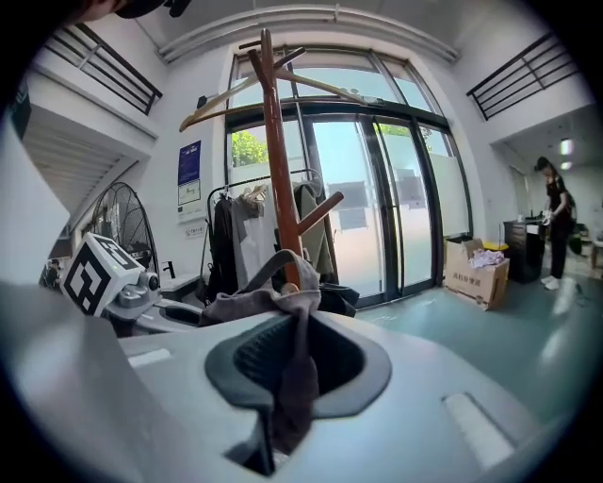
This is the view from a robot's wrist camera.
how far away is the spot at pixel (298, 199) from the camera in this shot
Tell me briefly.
Close to 90 cm.
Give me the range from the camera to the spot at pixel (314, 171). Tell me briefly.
Depth: 109 cm.
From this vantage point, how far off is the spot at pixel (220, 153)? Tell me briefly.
Approximately 126 cm.
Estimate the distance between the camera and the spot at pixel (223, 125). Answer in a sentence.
The spot at pixel (223, 125) sits about 130 cm away.
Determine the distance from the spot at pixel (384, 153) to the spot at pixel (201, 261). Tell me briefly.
Looks like 229 cm.
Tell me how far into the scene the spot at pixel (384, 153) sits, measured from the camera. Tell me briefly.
Around 137 cm.
